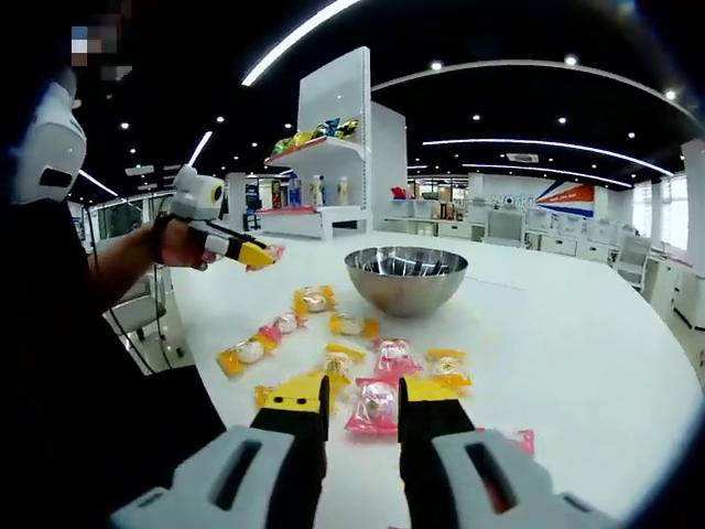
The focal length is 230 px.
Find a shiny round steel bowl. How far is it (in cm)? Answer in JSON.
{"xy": [408, 281], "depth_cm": 28.6}
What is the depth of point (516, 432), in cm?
12.9
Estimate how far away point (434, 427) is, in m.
0.06
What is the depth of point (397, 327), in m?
0.33
